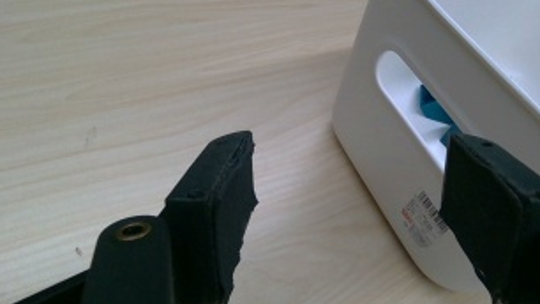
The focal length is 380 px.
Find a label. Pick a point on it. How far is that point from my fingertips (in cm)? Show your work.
Where the fingertips would meet: pixel (350, 168), depth ~ 11.4 cm
Label: pixel (426, 225), depth ~ 22.0 cm
Forward = object depth - fingertip depth = 22.0 - 11.4 = 10.6 cm
Right of the fingertips ~ 5.3 cm
Down from the fingertips ~ 4.0 cm
Distance = sqrt(forward**2 + right**2 + down**2) = sqrt(10.6**2 + 5.3**2 + 4.0**2) = 12.5 cm
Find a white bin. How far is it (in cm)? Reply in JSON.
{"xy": [495, 2], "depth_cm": 30.8}
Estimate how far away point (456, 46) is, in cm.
16.4
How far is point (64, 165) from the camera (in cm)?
24.1
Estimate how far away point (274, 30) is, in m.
0.364
